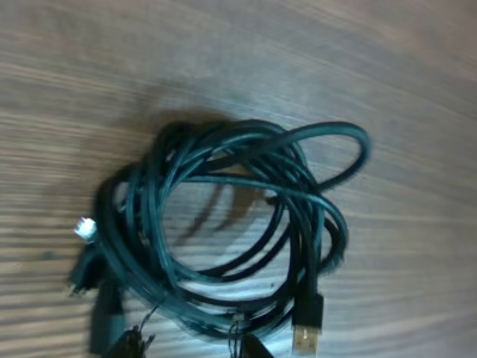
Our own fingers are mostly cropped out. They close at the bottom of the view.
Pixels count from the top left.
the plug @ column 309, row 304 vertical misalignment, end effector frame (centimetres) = down: 5.7
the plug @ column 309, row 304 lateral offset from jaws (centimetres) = right: 6.0
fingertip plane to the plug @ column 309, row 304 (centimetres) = 8.9
